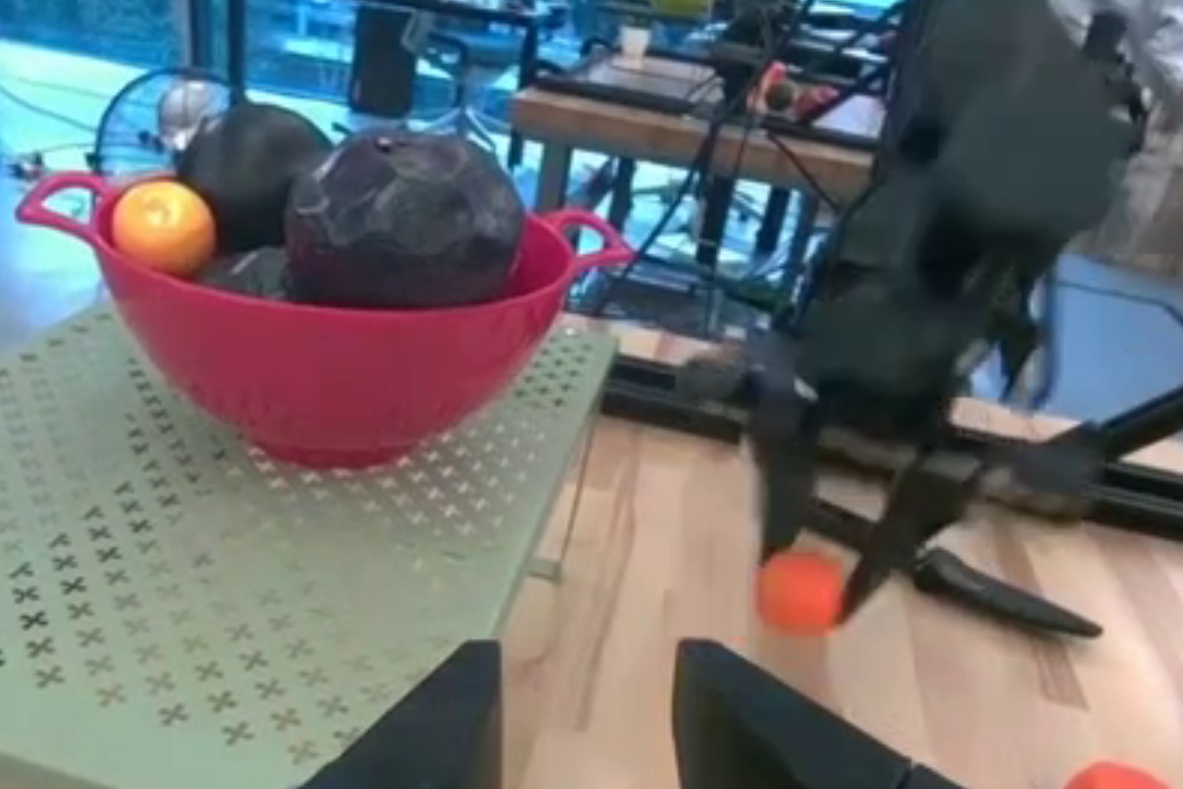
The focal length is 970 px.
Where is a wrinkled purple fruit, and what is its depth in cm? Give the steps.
Position in the image: (404, 219)
Endpoints: (285, 218), (524, 218)
Apparent size = 524 − 285 = 239 px
True size ≈ 6.5 cm
Distance = focal length × true size / apparent size = 970 × 6.5 / 239 = 26.4 cm
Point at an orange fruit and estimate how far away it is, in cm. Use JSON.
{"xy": [159, 222], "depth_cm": 28.2}
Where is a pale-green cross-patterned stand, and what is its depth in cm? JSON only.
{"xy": [100, 611], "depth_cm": 24.6}
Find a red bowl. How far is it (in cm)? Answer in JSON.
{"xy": [339, 384], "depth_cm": 26.6}
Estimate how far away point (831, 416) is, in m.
0.43
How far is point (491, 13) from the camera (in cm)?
348.4
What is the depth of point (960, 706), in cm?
47.0
